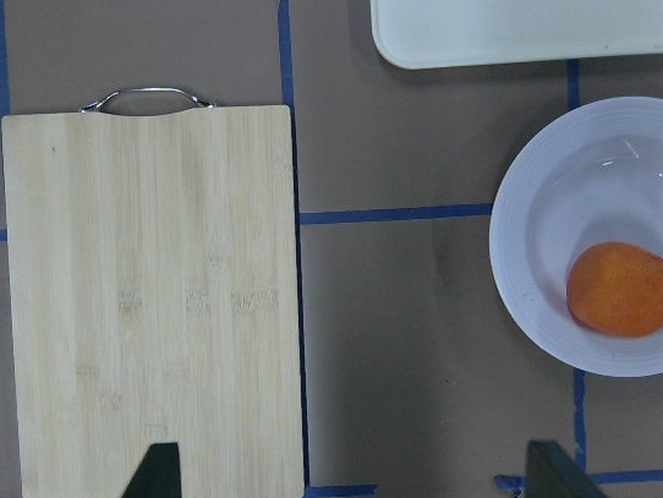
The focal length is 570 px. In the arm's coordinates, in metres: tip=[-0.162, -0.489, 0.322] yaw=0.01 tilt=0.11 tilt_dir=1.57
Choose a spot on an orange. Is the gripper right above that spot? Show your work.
Orange: pixel (623, 288)
Where the gripper would land: (322, 319)
Gap right in the picture ≈ 0.224 m
Gap up in the picture ≈ 0.026 m
Picture right, in the arm's axes = (cos(yaw), sin(yaw)) = (cos(0.01), sin(0.01)) = (1.000, 0.010)
Picture up, in the arm's axes = (-sin(yaw), cos(yaw)) = (-0.010, 1.000)
Move = gap right × picture right + gap up × picture up = 0.224 × (1.000, 0.010) + 0.026 × (-0.010, 1.000) = (0.224, 0.028) m
New position = tip + move = (-0.162, -0.489) + (0.224, 0.028) = (0.062, -0.461) m
Distance to move = √(0.224² + 0.028²) = 0.226 m
Lined up (within 0.02 m)? 0.226 ≥ 0.02, so no
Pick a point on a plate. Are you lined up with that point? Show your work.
Plate: pixel (603, 174)
Where the gripper would land: (322, 319)
Gap right in the picture ≈ 0.237 m
Gap up in the picture ≈ 0.117 m
Picture right, in the arm's axes = (cos(yaw), sin(yaw)) = (cos(0.01), sin(0.01)) = (1.000, 0.010)
Picture up, in the arm's axes = (-sin(yaw), cos(yaw)) = (-0.010, 1.000)
Move = gap right × picture right + gap up × picture up = 0.237 × (1.000, 0.010) + 0.117 × (-0.010, 1.000) = (0.236, 0.119) m
New position = tip + move = (-0.162, -0.489) + (0.236, 0.119) = (0.074, -0.370) m
Distance to move = √(0.236² + 0.119²) = 0.264 m
Lined up (within 0.02 m)? 0.264 ≥ 0.02, so no
